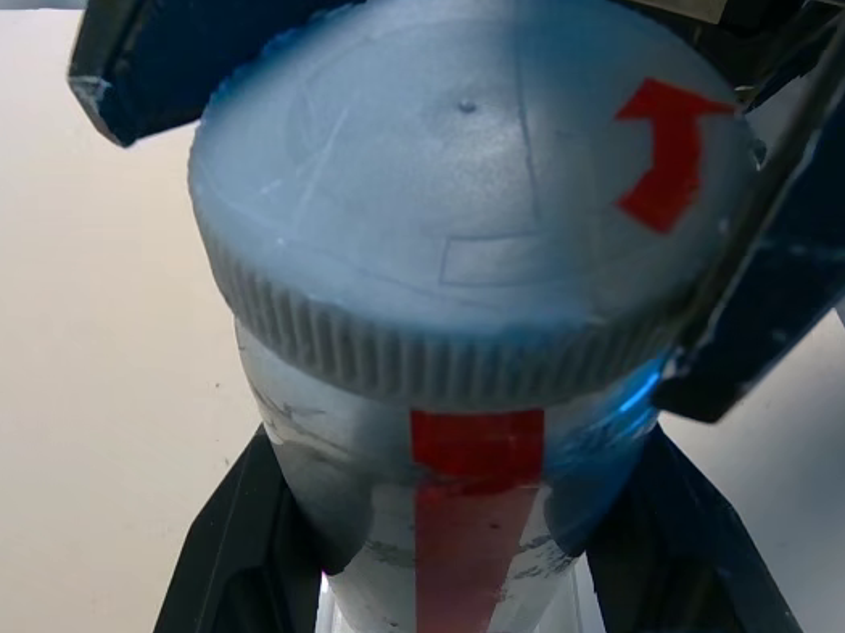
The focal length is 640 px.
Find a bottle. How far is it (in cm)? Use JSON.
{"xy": [461, 200], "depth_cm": 5.9}
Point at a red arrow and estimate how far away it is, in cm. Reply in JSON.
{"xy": [662, 195], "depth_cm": 5.7}
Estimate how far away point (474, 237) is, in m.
0.057
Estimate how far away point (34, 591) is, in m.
0.209
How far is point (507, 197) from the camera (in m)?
0.058
